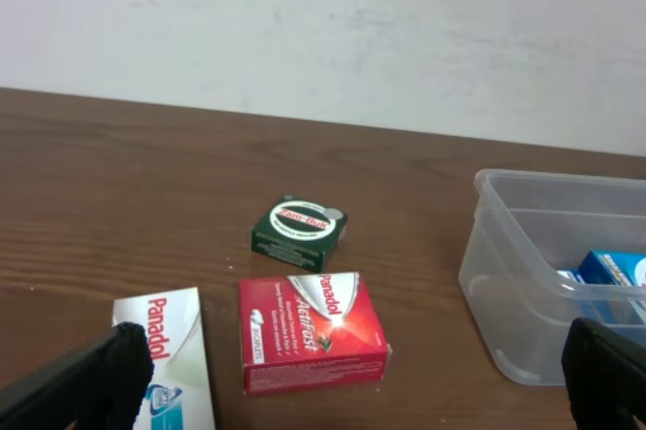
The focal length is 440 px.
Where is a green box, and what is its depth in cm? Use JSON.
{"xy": [296, 233], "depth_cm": 35.8}
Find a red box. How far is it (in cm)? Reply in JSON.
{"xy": [314, 344], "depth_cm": 26.1}
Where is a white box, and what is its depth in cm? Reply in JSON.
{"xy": [176, 402], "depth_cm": 22.1}
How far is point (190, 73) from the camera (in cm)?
57.2
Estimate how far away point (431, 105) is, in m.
0.614
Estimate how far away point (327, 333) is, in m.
0.269
